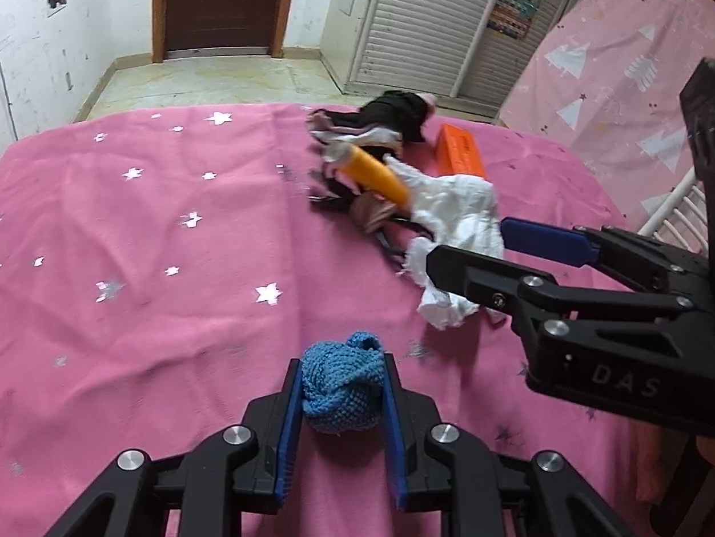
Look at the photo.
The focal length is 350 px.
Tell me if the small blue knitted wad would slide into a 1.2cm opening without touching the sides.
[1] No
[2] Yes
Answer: [1]
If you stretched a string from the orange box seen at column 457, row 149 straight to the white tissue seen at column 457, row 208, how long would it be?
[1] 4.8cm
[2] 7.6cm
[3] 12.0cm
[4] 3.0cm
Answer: [2]
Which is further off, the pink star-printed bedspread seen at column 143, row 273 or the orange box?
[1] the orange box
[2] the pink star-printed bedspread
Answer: [1]
